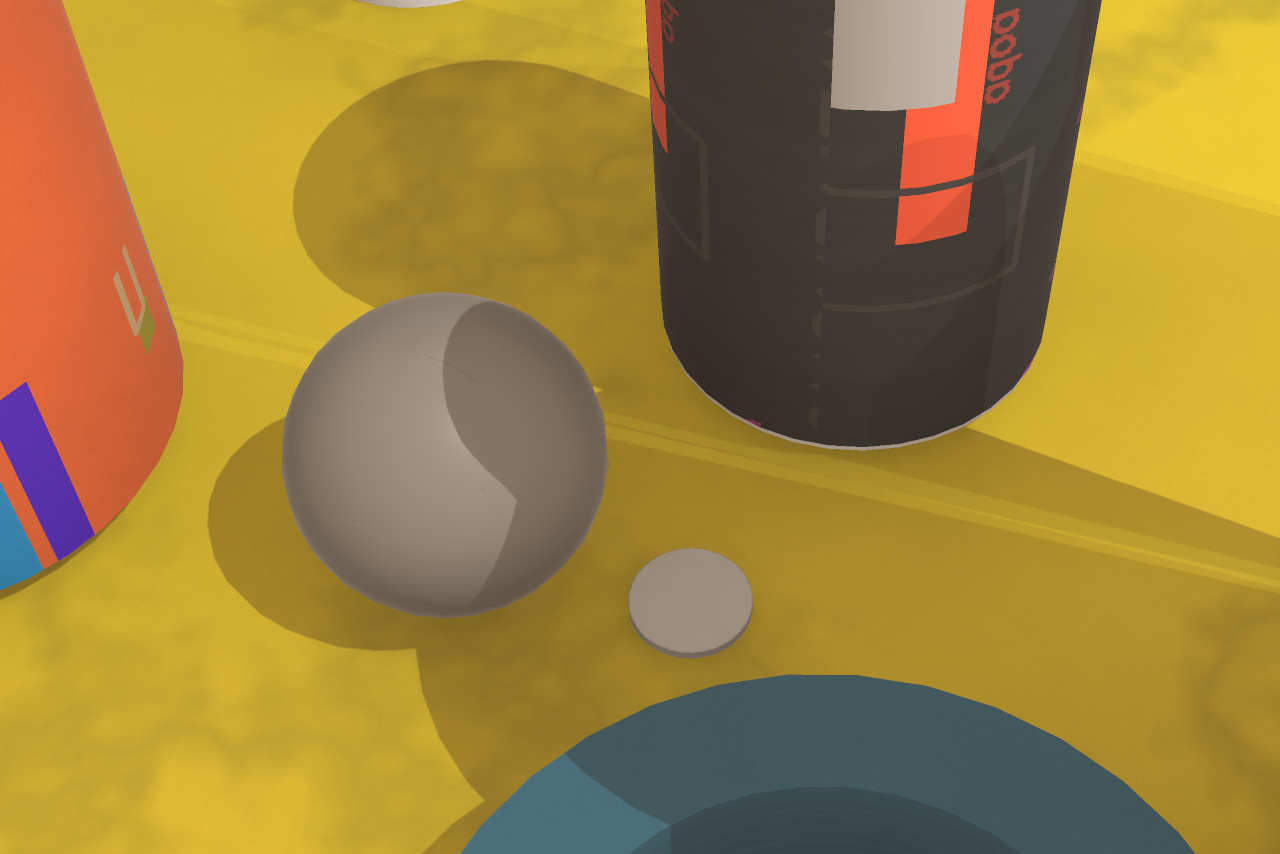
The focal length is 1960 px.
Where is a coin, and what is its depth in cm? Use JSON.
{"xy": [690, 603], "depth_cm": 30.5}
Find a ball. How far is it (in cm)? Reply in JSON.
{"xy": [444, 455], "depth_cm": 27.2}
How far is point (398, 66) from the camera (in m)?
0.390
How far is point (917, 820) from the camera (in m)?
0.262
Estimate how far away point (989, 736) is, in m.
0.263
